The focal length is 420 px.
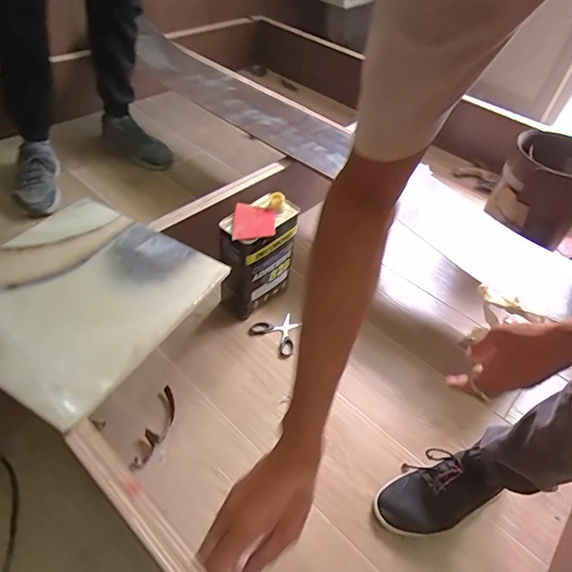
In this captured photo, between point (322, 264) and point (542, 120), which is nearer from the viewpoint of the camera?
point (322, 264)

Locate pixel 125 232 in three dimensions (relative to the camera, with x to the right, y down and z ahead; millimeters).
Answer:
(-315, -106, 832)

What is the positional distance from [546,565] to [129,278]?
861 mm

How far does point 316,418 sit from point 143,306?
0.420 meters

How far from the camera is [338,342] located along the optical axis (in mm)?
411

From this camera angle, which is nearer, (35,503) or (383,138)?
(383,138)

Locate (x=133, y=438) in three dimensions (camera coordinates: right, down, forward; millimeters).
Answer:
(-282, 282, 784)

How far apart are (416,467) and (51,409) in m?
0.618

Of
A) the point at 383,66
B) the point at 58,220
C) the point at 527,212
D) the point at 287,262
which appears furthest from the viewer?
the point at 527,212

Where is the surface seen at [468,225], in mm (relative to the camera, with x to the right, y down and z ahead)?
(655, -217, 1514)

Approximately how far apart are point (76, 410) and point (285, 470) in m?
0.344

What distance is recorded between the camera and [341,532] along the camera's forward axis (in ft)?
2.396

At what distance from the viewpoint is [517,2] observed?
0.276m

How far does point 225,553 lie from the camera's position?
0.374m

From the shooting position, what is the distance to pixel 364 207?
15.61 inches

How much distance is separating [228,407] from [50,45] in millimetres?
956

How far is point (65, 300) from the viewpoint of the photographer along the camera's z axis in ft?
2.288

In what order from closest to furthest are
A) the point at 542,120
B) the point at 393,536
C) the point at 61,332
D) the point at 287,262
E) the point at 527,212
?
the point at 61,332, the point at 393,536, the point at 287,262, the point at 527,212, the point at 542,120

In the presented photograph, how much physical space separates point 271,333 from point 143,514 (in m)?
0.511

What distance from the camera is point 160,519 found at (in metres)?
0.512

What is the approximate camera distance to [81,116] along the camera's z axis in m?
1.283

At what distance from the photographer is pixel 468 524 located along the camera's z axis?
0.734 meters

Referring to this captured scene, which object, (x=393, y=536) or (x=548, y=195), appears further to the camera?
(x=548, y=195)
